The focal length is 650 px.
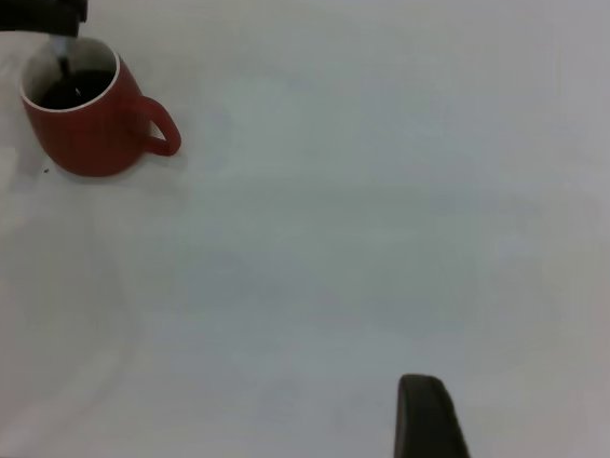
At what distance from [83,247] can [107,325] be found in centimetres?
7.6

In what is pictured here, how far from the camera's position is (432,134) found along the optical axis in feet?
1.937

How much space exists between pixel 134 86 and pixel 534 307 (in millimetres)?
359

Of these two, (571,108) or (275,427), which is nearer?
(275,427)

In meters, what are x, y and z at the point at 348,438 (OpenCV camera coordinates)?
(0.030, 0.146, 0.459)

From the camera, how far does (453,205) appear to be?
552mm

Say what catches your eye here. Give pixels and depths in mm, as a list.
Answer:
- cup (93, 126): 519 mm

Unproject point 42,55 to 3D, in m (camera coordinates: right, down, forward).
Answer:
(-0.214, -0.142, 0.538)

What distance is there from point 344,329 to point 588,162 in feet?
0.846

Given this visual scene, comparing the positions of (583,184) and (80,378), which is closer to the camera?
(80,378)

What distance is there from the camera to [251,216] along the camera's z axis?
1.815ft

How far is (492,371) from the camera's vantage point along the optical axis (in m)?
0.480

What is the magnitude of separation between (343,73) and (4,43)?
345 millimetres

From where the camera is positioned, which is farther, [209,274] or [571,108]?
[571,108]

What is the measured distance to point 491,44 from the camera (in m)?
0.642

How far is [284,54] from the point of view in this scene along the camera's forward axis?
2.120 ft

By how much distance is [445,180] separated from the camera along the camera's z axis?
1.854 feet

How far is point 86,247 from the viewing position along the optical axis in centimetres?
54.3
